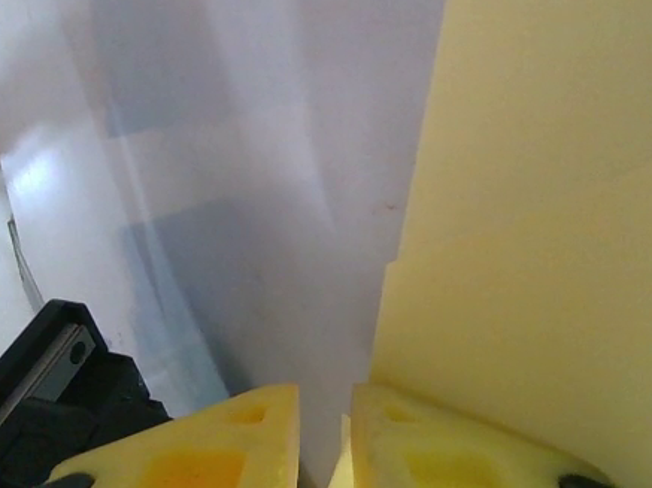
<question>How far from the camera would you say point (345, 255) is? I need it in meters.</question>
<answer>0.099 meters.</answer>
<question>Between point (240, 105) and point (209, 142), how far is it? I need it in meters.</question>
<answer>0.020 meters.</answer>
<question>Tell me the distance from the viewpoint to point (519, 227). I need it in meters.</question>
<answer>0.067 meters.</answer>
